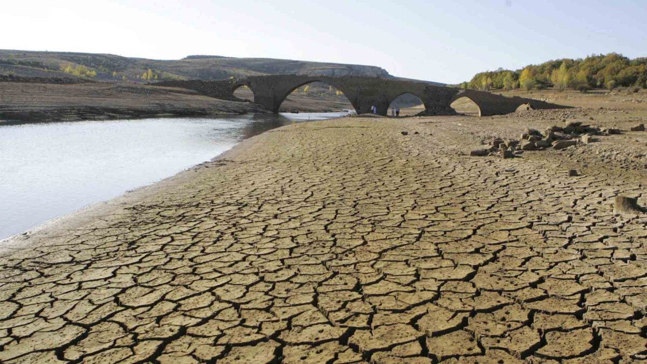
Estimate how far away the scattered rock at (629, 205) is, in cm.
495.7
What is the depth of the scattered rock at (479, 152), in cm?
940.6
